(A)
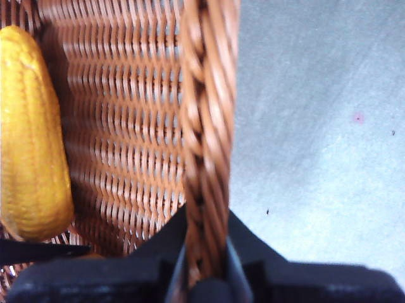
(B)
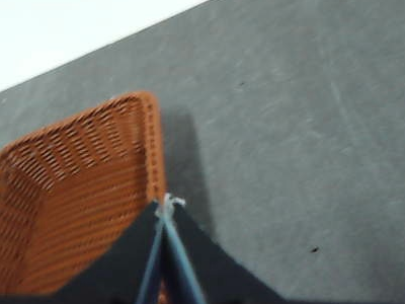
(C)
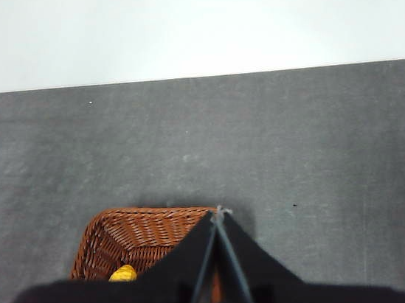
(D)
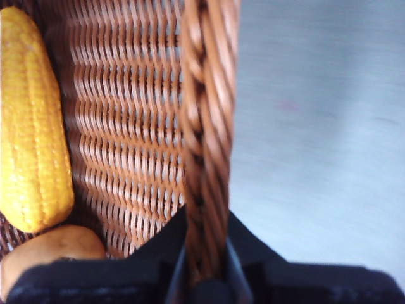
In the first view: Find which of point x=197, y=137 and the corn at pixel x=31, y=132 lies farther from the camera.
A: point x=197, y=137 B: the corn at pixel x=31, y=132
B
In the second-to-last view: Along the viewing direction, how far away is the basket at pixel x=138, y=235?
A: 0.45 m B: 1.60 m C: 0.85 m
A
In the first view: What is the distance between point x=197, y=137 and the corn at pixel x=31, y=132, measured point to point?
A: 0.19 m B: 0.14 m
B
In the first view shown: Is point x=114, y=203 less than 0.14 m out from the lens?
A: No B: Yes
A
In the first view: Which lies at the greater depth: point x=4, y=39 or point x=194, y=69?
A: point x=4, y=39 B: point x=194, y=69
A
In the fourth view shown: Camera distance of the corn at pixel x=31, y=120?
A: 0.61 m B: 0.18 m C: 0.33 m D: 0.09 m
B
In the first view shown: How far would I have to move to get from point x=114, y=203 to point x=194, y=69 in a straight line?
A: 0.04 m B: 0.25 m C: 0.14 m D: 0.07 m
C
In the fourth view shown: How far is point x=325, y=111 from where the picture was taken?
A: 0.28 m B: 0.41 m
A
